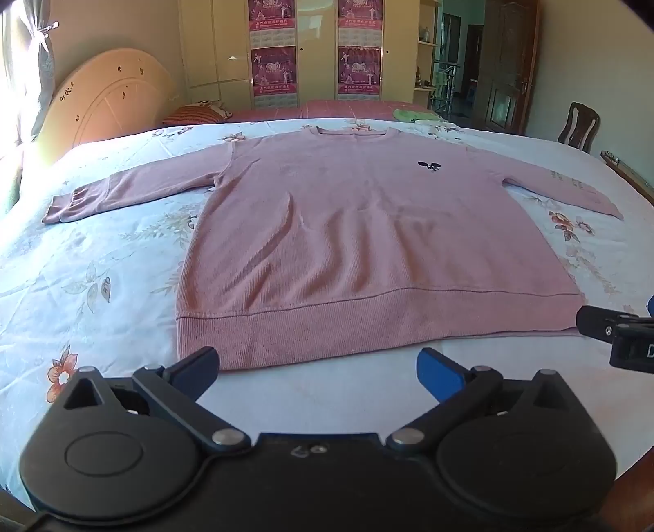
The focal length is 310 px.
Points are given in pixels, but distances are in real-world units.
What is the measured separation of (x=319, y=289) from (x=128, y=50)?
5.998ft

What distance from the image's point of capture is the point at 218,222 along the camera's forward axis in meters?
0.380

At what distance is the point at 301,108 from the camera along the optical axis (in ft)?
6.298

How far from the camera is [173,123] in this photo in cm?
157.0

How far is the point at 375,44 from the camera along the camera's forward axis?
2052mm

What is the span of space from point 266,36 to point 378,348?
8.907 ft

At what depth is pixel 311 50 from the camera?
2062 millimetres

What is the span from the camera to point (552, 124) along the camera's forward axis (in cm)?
198.9

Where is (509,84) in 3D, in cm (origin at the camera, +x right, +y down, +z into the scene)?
(203.3, -208.9, 230.6)

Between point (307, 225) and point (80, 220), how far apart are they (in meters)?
0.416

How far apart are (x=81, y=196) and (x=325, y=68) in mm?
2448

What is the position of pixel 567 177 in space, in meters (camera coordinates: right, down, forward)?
(0.620, -0.252, 0.543)

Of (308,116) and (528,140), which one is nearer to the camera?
(528,140)

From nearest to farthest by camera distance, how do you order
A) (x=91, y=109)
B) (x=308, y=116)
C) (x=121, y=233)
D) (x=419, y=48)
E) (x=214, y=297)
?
(x=214, y=297) → (x=121, y=233) → (x=91, y=109) → (x=308, y=116) → (x=419, y=48)

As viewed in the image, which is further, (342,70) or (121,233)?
(342,70)

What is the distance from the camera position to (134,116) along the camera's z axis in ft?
4.298

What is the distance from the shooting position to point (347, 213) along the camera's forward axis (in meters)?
0.390

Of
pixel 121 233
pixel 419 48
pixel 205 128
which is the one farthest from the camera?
pixel 419 48

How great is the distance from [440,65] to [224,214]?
199.20 inches

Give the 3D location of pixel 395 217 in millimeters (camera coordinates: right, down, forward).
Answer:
(96, -79, 377)

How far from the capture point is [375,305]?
0.898 ft

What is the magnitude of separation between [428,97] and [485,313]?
3.229m

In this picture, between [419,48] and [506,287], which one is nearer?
[506,287]
